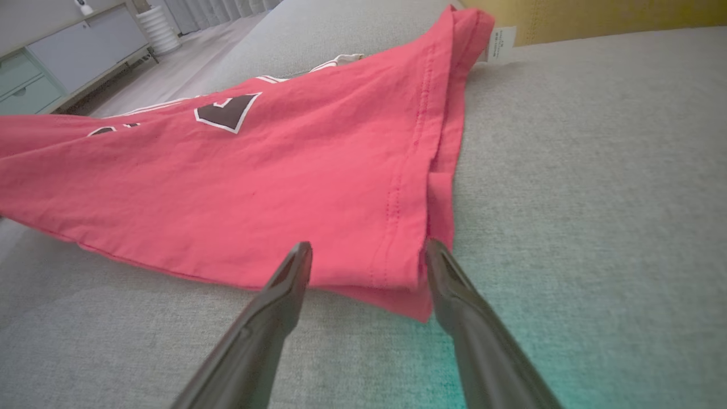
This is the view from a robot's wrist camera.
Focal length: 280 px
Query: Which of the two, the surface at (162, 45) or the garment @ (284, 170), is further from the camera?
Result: surface at (162, 45)
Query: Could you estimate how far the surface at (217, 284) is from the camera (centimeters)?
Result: 14.9
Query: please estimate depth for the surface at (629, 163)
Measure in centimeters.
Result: 14.3
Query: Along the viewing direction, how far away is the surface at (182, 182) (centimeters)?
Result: 18.2
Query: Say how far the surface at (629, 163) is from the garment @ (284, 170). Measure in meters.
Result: 0.195
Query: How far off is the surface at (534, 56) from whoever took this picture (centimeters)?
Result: 25.3
